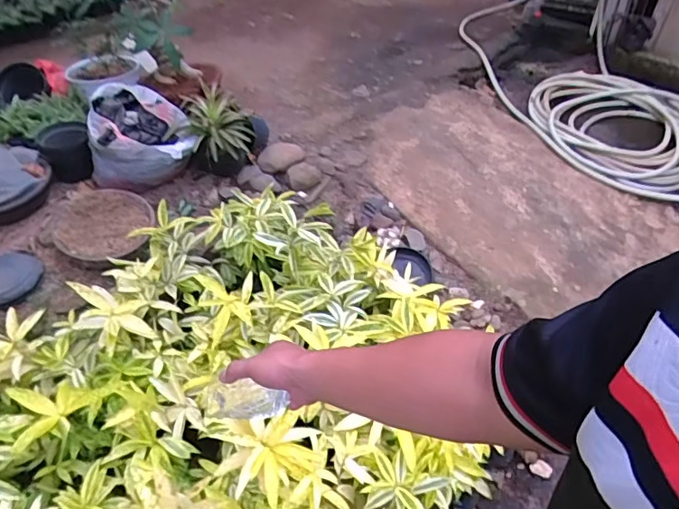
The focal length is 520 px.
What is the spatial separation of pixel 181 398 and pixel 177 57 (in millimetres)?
1344

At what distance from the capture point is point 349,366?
0.478m

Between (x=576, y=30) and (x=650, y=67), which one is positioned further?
(x=576, y=30)

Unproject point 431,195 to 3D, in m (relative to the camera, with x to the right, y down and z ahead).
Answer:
(0.320, -0.207, 1.802)

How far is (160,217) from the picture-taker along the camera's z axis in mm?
1389

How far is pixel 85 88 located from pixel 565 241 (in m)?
1.889

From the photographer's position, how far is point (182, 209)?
169.7 cm

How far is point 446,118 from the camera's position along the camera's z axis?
210.3cm

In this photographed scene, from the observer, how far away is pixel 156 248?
137.0 cm

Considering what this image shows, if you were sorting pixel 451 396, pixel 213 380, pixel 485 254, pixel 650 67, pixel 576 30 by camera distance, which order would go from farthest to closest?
pixel 576 30, pixel 650 67, pixel 485 254, pixel 213 380, pixel 451 396

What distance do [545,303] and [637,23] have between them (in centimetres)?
133.2

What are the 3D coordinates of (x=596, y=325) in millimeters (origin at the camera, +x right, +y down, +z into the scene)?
(135, 37, 271)

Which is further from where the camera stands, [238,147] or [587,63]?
[587,63]

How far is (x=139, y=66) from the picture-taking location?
7.158ft

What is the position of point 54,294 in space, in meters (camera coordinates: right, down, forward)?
(-0.799, 0.113, 1.446)

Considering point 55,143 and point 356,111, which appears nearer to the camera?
point 55,143

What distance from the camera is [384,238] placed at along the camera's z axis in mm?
1661

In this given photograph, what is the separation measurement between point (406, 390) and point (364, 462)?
0.662m

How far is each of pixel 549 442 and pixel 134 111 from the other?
5.435ft

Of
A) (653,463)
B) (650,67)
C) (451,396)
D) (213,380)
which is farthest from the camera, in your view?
(650,67)

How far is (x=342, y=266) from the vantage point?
134.8 cm

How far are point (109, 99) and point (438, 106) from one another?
1261 millimetres

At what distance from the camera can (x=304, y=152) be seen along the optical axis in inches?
76.06
